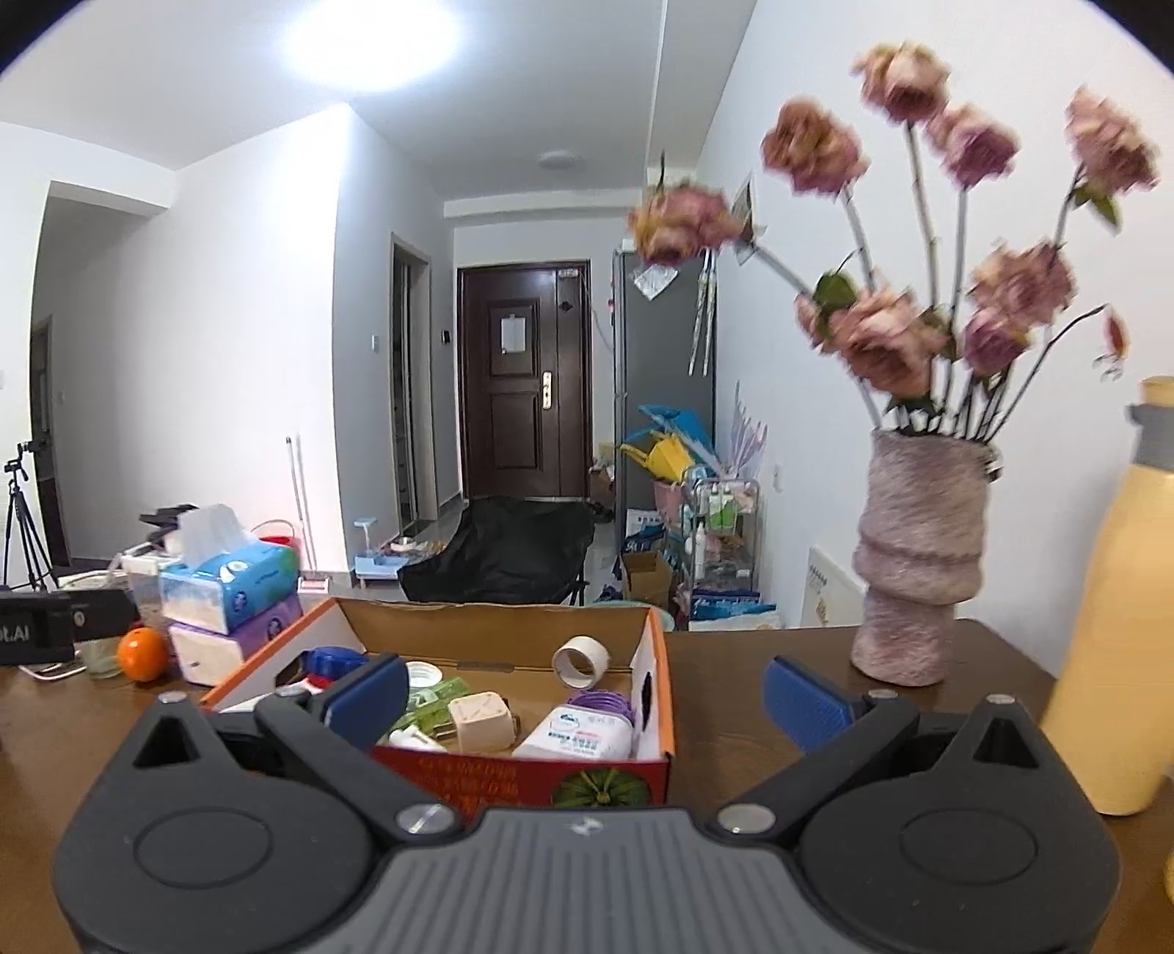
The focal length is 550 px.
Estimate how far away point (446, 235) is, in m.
4.14
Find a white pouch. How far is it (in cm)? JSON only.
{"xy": [574, 734], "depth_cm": 33.8}
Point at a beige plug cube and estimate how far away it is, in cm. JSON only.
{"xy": [480, 723], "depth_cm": 37.4}
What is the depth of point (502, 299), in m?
4.42
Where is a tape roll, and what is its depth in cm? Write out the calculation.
Location: (580, 660)
Edge pixels: (561, 645), (600, 679)
Span in pixels = √((600 - 561)² + (679 - 645)²) = 52 px
True span ≈ 4.9 cm
Depth = focal length × true span / span in pixels = 550 × 4.9 / 52 = 51.8 cm
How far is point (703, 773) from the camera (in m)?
0.37
